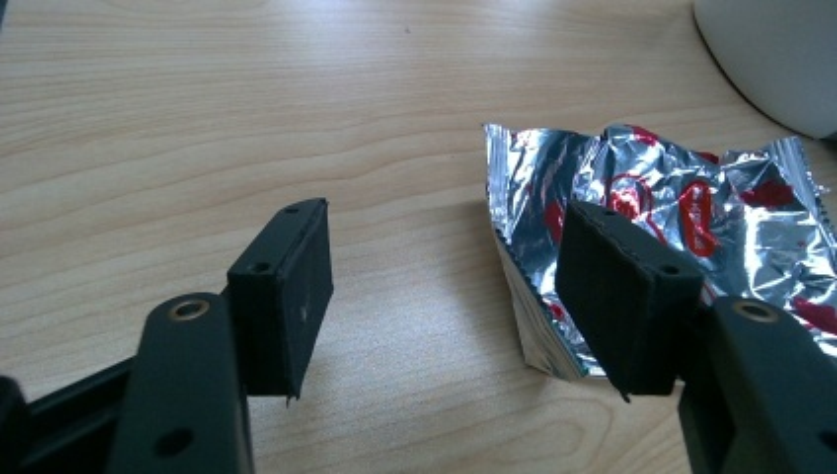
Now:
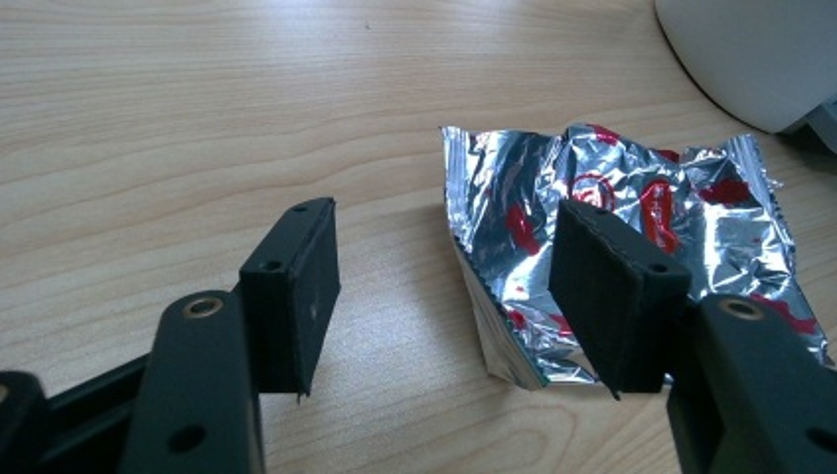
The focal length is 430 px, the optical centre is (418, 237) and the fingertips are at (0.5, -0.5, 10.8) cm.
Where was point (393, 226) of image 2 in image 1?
[434, 220]
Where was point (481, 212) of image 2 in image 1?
[520, 207]
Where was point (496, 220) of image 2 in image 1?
[535, 216]
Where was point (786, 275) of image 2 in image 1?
[832, 279]
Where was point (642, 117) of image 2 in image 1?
[682, 120]
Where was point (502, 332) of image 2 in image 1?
[541, 324]
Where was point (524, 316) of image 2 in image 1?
[562, 310]
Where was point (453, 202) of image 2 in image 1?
[494, 197]
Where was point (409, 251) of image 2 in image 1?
[449, 245]
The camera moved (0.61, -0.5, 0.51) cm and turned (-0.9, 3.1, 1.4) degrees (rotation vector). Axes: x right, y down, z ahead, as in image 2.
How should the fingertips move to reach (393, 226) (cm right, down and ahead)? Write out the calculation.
Match in image 1: (434, 220)
Lens distortion: small
With the camera's turn undone = (434, 220) rotated by (0.9, -3.1, -1.4) degrees = (410, 213)
Disparity in x = 410 - 393 = 17 px
Pixels from centre = 410 - 418 = -8 px
Depth = (focal length * move right - pixels from centre * move ahead) / disparity = (430 * 0.61 - (-8) * 0.51) / 17 = (262.3 - (-4.08)) / 17 = 266.38 / 17 = 15.7 cm
Right of the camera = (x - centre x) * depth / focal length = (393 - 418) * 15.7 / 430 = -0.9 cm
Down from the camera = (y - centre y) * depth / focal length = (226 - 237) * 15.7 / 430 = -0.4 cm
Offset = (right, down, depth) - fingertips = (-0.9, -0.4, 15.7) - (0.5, -0.5, 10.8) = (-1.4, 0.1, 4.9) cm
If I closed now, would that point be between the fingertips? no
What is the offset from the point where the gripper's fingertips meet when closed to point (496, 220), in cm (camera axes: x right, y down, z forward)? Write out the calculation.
Match in image 1: (535, 216)
Lens distortion: small
With the camera's turn undone = (535, 216) rotated by (0.9, -3.1, -1.4) degrees = (510, 207)
Disparity in x = 510 - 496 = 14 px
Pixels from centre = 510 - 418 = 92 px
Depth = (focal length * move right - pixels from centre * move ahead) / disparity = (430 * 0.61 - 92 * 0.51) / 14 = (262.3 - 46.92) / 14 = 215.38 / 14 = 15.4 cm
Right of the camera = (x - centre x) * depth / focal length = (496 - 418) * 15.4 / 430 = 2.8 cm
Down from the camera = (y - centre y) * depth / focal length = (220 - 237) * 15.4 / 430 = -0.6 cm
Offset = (right, down, depth) - fingertips = (2.8, -0.6, 15.4) - (0.5, -0.5, 10.8) = (2.3, -0.1, 4.6) cm
If I closed now, would that point be between the fingertips? no
